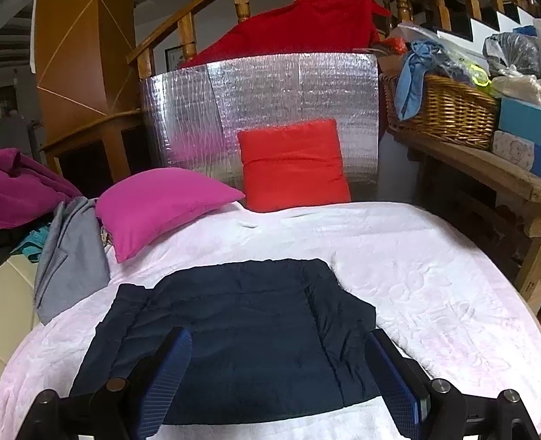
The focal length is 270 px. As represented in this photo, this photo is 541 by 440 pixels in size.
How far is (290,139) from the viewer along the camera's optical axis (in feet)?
3.67

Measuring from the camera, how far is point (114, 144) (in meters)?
0.96

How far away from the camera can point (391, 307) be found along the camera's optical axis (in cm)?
48.6

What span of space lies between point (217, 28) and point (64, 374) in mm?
4464

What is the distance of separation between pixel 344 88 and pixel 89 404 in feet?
4.12

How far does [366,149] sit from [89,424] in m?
1.30

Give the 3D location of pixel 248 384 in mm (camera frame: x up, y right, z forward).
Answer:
(-225, -31, 322)

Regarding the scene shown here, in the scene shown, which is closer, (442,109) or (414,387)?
(414,387)

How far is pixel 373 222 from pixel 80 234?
3.140 feet

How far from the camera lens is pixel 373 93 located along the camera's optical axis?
3.432 ft

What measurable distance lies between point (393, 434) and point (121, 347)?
1.501ft

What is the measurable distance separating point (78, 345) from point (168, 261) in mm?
366

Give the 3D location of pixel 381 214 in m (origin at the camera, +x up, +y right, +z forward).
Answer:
(0.026, 0.379, 0.874)

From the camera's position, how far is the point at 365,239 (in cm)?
72.6

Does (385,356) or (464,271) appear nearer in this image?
(385,356)

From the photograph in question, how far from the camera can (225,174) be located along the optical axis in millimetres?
1255

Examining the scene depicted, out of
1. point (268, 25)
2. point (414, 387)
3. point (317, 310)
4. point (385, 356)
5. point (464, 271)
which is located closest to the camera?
point (414, 387)

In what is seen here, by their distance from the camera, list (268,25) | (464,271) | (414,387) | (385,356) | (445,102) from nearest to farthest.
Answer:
(414,387) → (385,356) → (464,271) → (445,102) → (268,25)

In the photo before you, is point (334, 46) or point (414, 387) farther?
point (334, 46)

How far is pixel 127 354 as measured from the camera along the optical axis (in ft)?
1.19

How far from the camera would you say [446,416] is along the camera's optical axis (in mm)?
49

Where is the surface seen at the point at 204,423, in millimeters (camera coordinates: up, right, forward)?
(-287, -99, 297)

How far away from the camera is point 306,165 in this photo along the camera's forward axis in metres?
1.07
